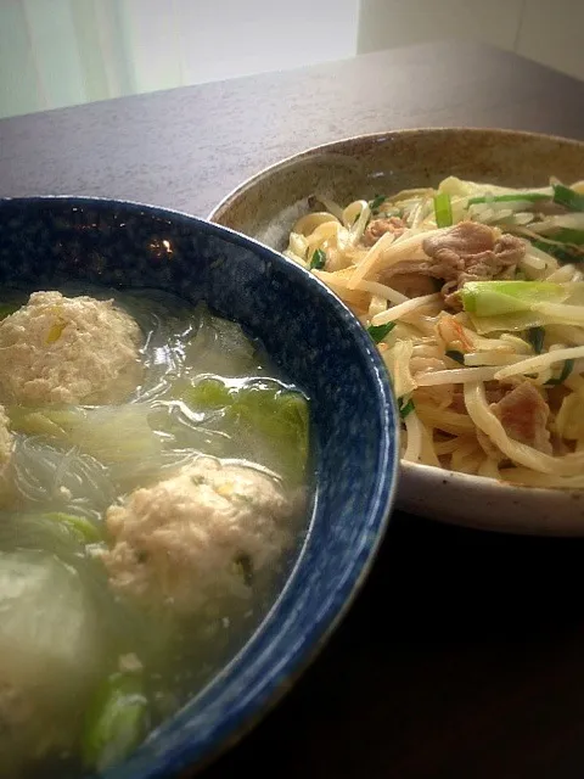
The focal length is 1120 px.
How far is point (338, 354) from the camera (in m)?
0.277
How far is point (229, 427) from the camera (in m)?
0.290
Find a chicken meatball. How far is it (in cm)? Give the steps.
Pixel: (197, 536)
Endpoints: (107, 570), (297, 499)
Span in the image = sqrt((297 - 107)^2 + (570 - 499)^2) = 203 px
Physical span: about 4.5 cm
Distance from the camera = focal length * physical span / span in the image = 1120 * 4.5 / 203 = 24.8 cm
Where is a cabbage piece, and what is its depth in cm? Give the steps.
Pixel: (99, 436)
Endpoints: (7, 412), (161, 452)
Span in the image = sqrt((161 - 7)^2 + (452 - 412)^2) = 159 px
Physical span: about 4.0 cm
Distance from the camera = focal length * physical span / span in the image = 1120 * 4.0 / 159 = 28.2 cm
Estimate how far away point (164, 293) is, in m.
0.322
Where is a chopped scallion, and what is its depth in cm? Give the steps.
Pixel: (507, 199)
Endpoints: (467, 201), (549, 196)
Span in the image = sqrt((549 - 467)^2 + (201 - 196)^2) = 82 px
Physical span: about 3.1 cm
Distance from the camera = focal length * physical span / span in the image = 1120 * 3.1 / 82 = 42.3 cm
